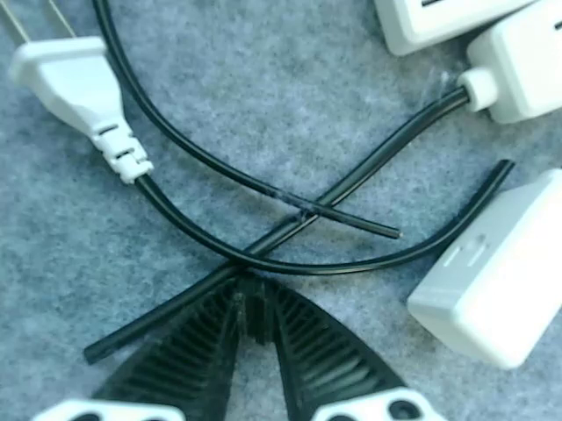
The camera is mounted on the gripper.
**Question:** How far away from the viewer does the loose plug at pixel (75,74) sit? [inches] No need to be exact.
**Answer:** 4in.

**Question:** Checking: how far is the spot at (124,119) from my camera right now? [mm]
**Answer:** 106mm.

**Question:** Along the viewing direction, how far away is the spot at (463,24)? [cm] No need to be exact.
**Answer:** 10cm.

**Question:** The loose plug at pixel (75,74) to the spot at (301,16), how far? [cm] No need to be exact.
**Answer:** 6cm.

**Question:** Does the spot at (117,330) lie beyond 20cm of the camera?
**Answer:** Nope.

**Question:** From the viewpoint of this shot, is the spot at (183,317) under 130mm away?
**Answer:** Yep.

